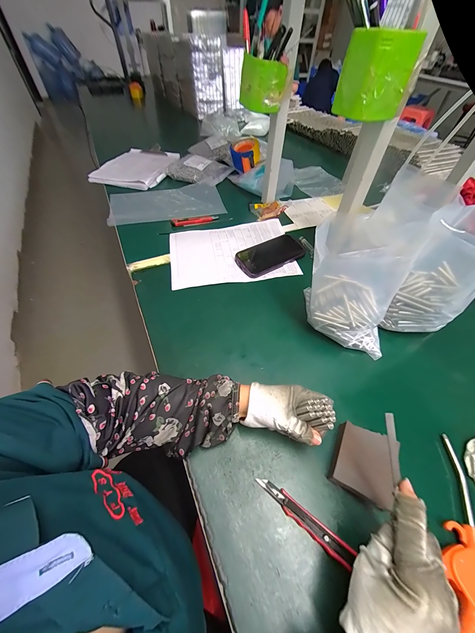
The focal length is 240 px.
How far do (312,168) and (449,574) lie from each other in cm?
111.8

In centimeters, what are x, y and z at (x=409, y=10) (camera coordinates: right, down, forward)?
(20.9, -37.1, 29.4)

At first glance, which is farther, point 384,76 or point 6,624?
point 384,76

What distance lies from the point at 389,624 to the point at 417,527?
0.07m

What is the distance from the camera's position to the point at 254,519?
287 millimetres

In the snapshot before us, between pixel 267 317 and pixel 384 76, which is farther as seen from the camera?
pixel 267 317

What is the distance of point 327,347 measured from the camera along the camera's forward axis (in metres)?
0.44

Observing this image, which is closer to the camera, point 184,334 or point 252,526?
point 252,526

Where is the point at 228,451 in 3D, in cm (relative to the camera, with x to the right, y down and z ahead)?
(-1.3, 18.5, 33.1)

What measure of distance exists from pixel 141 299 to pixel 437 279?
21.63 inches

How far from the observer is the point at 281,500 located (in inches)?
11.53

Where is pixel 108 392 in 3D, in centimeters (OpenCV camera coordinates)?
(-15.6, 9.2, 29.4)

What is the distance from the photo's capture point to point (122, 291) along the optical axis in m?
1.90

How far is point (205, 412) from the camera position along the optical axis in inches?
11.98

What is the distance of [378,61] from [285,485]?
1.762 ft

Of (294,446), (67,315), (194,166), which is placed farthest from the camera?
(67,315)

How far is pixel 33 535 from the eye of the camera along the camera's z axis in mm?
136

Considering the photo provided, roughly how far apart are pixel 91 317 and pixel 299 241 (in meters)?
1.77

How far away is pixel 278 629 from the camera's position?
0.24m

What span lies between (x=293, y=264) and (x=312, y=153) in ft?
3.48

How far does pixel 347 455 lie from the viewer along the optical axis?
307 mm

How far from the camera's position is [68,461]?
0.22m

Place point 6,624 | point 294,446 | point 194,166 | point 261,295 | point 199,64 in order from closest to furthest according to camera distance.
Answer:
point 6,624, point 294,446, point 261,295, point 194,166, point 199,64
